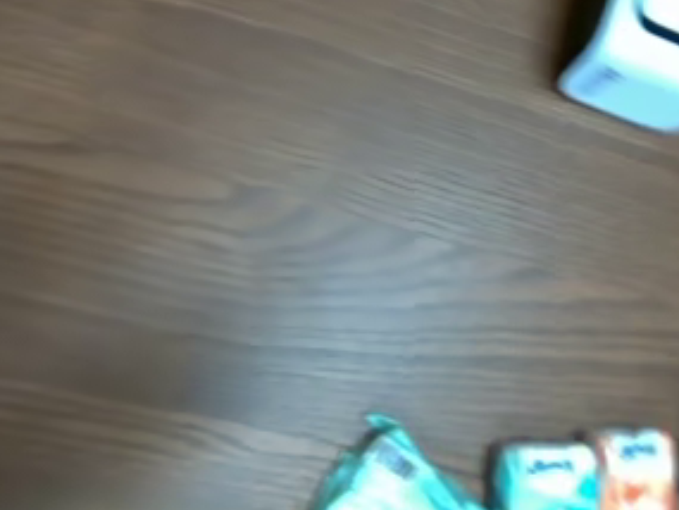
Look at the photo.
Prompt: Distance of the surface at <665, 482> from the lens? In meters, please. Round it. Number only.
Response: 0.42

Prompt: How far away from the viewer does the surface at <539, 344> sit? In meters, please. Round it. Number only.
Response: 0.45

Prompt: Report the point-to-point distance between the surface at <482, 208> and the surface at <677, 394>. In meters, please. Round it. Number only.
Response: 0.17

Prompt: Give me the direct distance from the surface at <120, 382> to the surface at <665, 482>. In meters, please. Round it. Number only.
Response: 0.31

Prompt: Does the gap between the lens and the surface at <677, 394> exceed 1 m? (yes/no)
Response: No

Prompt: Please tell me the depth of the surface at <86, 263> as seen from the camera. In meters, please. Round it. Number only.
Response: 0.41

